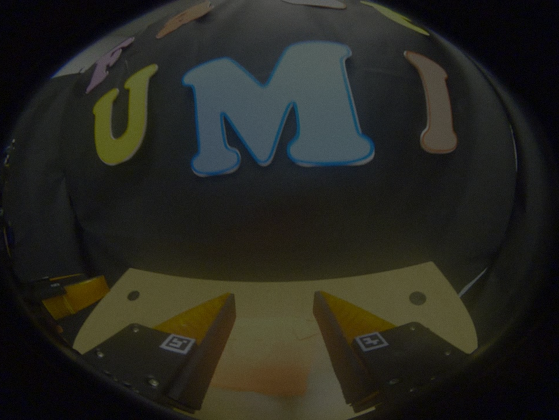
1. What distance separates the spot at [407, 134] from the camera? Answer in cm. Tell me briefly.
The depth at the spot at [407, 134] is 30.8 cm.
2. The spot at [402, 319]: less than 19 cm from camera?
No
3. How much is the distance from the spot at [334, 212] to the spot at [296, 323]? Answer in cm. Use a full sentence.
The Euclidean distance from the spot at [334, 212] to the spot at [296, 323] measures 32.5 cm.
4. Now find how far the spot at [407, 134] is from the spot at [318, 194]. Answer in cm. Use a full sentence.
The real-world distance between the spot at [318, 194] and the spot at [407, 134] is approximately 26.3 cm.
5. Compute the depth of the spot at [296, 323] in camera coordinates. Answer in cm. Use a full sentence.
From where the picture was taken, the spot at [296, 323] is about 38.7 cm away.
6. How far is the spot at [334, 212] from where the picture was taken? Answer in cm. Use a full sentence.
The spot at [334, 212] appears at a camera distance of 40.3 cm.
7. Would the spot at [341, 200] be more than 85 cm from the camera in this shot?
No
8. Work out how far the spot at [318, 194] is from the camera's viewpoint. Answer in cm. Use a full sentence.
As far as I can tell, the spot at [318, 194] is 38.6 cm from the camera.
